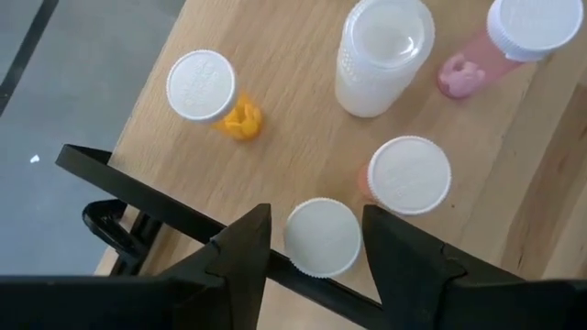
the orange bottle at [210, 90] width across (centimetres): 2.3
front-most of the pink bottle at [484, 60], the white-capped bottle at [320, 236]: white-capped bottle
the orange bottle at [210, 90] observed depth (centimetres): 11.0
